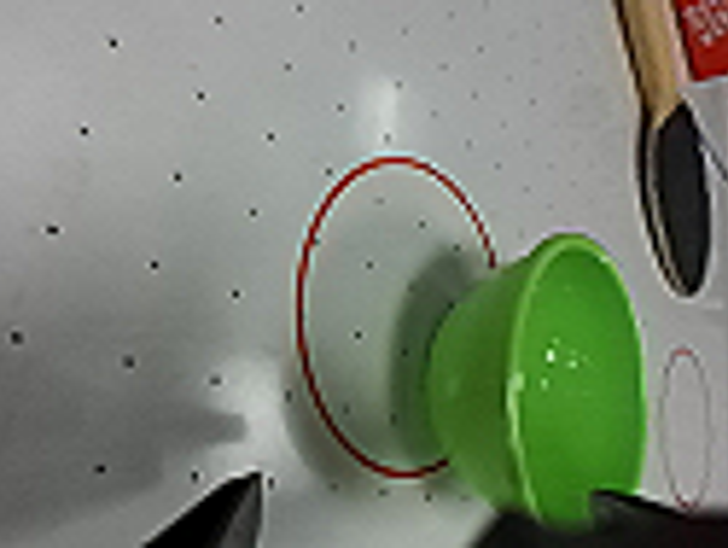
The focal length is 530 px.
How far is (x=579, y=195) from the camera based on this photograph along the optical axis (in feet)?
1.06

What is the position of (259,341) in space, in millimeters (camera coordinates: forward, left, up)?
(156, 31, -20)

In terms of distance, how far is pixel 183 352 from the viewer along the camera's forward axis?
13.9 centimetres

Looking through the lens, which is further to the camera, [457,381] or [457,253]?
[457,253]

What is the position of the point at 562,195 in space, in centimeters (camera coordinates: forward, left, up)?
(30.6, -11.2, 4.5)

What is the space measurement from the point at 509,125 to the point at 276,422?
0.632 feet

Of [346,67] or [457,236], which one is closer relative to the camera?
[346,67]

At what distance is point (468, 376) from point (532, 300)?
73mm

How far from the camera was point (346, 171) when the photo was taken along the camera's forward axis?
18.8 centimetres

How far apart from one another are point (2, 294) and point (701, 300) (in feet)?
1.74

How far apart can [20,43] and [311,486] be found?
0.14 meters

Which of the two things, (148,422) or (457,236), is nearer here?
(148,422)

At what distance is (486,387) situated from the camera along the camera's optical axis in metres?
0.16

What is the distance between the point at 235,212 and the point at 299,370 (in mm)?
53

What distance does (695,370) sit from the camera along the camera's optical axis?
1.502ft

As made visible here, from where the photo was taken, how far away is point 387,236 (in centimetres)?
19.9

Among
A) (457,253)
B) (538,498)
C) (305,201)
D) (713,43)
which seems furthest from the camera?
(713,43)

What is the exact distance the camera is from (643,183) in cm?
40.2

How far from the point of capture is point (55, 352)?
0.12m

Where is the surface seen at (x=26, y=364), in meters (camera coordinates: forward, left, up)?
(0.113, 0.075, -0.020)

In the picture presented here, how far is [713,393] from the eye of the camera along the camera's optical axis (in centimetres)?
48.8

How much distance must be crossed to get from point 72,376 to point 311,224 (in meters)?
0.08

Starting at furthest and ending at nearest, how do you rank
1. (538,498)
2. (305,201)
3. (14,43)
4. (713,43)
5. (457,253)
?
(713,43)
(457,253)
(538,498)
(305,201)
(14,43)
